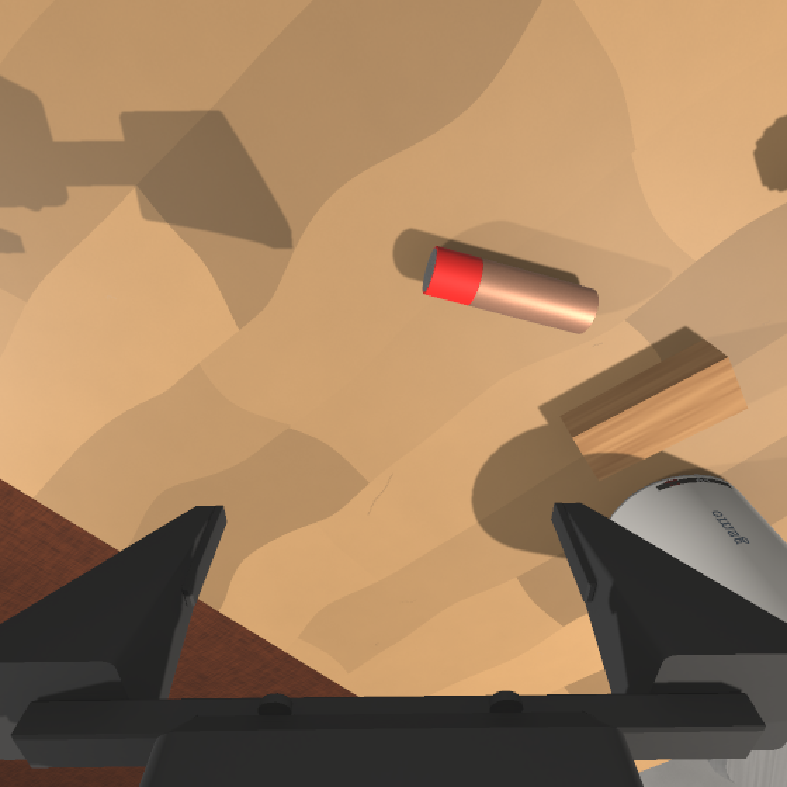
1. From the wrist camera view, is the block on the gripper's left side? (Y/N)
N.
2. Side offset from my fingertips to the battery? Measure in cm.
right: 4.4
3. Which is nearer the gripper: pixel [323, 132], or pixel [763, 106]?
pixel [323, 132]
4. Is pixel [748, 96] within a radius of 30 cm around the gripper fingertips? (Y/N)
Y.
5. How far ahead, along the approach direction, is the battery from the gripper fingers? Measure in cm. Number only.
8.6
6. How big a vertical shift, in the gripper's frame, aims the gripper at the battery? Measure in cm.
up: 2.8
